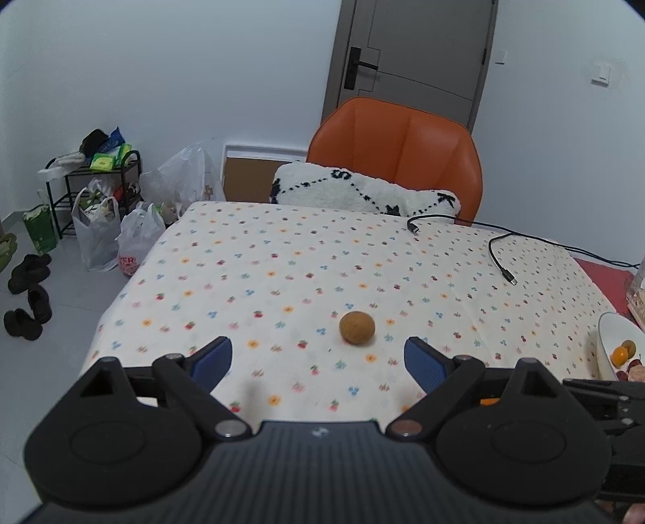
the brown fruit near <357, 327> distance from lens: 22.1 cm
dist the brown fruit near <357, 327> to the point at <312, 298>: 6.0 cm
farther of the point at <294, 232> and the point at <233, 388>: The point at <294, 232>
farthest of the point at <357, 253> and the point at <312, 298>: The point at <357, 253>
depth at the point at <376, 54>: 122.4 cm
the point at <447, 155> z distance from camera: 72.4 cm
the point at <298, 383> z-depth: 19.3 cm
